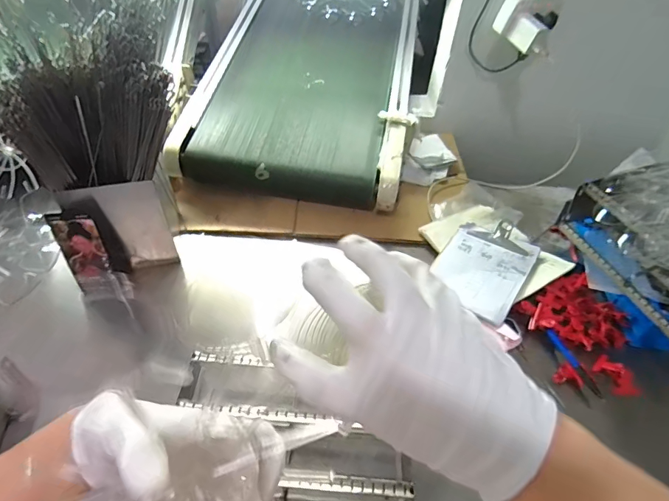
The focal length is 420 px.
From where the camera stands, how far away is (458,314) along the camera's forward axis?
0.224 meters

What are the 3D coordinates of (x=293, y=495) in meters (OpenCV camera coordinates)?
(-0.052, 0.308, 0.522)

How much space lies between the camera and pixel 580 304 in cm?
73.2

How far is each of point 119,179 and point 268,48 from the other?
61.2 centimetres

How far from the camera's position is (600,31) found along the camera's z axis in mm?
1390

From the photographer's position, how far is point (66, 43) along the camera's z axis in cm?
56.5

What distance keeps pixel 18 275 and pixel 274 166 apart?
509 millimetres

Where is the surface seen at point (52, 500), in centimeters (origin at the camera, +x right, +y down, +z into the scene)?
(-17.9, 15.8, 25.4)

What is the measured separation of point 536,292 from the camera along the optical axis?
0.739 m

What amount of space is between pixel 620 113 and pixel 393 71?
855 millimetres

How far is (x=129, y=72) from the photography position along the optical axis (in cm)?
53.0

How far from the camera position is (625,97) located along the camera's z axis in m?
1.383

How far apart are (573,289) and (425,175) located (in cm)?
39.2

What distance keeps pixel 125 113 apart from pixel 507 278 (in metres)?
0.671

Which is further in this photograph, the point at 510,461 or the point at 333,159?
the point at 333,159

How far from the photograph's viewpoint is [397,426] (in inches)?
8.23

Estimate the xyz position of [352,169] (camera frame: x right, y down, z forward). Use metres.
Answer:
(0.036, -0.165, 0.844)

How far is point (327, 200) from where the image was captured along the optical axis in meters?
0.886

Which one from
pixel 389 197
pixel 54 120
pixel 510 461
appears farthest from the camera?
pixel 389 197

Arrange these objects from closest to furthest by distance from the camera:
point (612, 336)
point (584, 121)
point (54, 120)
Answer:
1. point (54, 120)
2. point (612, 336)
3. point (584, 121)

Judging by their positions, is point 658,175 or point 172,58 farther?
point 172,58

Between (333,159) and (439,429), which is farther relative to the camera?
(333,159)

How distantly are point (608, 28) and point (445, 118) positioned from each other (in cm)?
70.9
